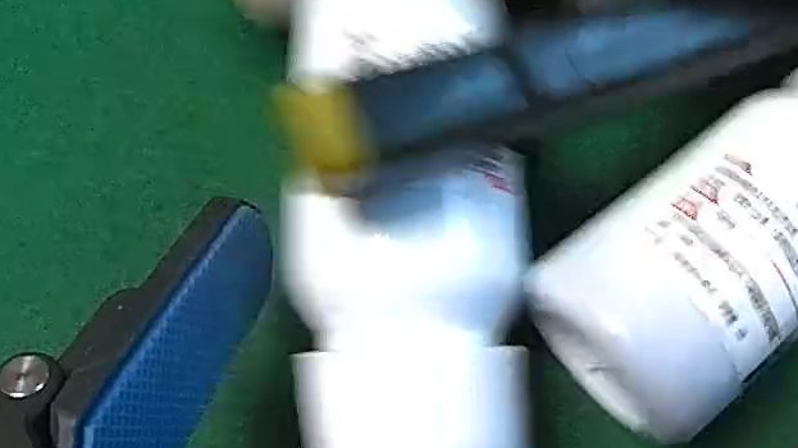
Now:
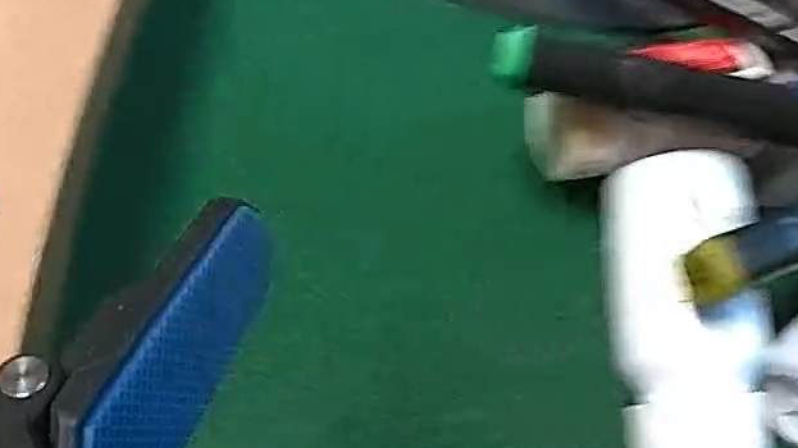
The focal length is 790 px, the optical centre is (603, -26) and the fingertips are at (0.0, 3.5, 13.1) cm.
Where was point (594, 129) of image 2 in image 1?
out of view
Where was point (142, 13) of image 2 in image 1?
out of view
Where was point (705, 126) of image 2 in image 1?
out of view
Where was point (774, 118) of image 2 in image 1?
out of view
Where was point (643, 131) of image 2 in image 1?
out of view
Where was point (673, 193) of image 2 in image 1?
[347, 22]
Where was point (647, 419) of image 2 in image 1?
[322, 377]
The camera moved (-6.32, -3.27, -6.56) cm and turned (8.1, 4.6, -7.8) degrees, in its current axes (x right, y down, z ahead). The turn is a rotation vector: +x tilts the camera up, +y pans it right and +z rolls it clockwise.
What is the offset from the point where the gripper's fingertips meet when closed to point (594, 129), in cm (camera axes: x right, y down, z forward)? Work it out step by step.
Same point in image 1: out of view, so can't triangulate
Depth ≈ 18.4 cm
Right of the camera = (x - centre x) * depth / focal length = (594 - 603) * 18.4 / 790 = -0.2 cm
Down from the camera = (y - centre y) * depth / focal length = (129 - (-26)) * 18.4 / 790 = 3.6 cm
From the fingertips = (right, down, depth) - fingertips = (-0.2, 3.6, 18.4) - (0.0, 3.5, 13.1) = (-0.2, 0.1, 5.3) cm
Would closing now pinch that exact spot? no
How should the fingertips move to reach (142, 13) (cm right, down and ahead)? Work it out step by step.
Same point in image 1: out of view, so can't triangulate
Depth ≈ 18.4 cm
Right of the camera ≈ -12.3 cm
Down from the camera ≈ 1.0 cm
From the fingertips = (right, down, depth) - fingertips = (-12.3, 1.0, 18.4) - (0.0, 3.5, 13.1) = (-12.3, -2.5, 5.3) cm
Would closing now pinch that exact spot? no
